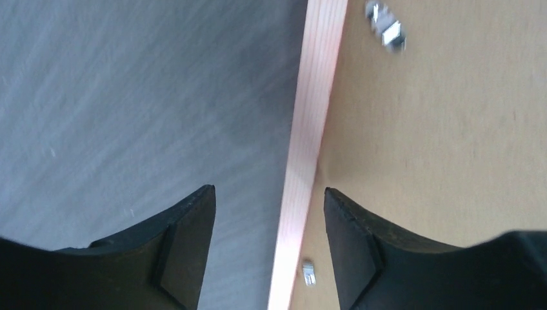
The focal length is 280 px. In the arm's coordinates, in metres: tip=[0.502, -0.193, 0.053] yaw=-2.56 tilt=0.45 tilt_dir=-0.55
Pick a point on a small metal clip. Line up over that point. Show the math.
Small metal clip: pixel (386, 26)
Spot straight below the gripper: (277, 167)
Gap right in the image ≈ 0.048 m
Gap up in the image ≈ 0.081 m
Image right, in the arm's axes = (cos(yaw), sin(yaw)) = (cos(-2.56), sin(-2.56)) = (-0.836, -0.549)
Image up, in the arm's axes = (-sin(yaw), cos(yaw)) = (0.549, -0.836)
Move = gap right × image right + gap up × image up = 0.048 × (-0.836, -0.549) + 0.081 × (0.549, -0.836) = (0.004, -0.094) m
New position = tip + move = (0.502, -0.193) + (0.004, -0.094) = (0.506, -0.287) m
Length of the move = √(0.004² + (-0.094)²) = 0.094 m
Lined up to begin with (within 0.02 m)? 0.094 ≥ 0.02, so no
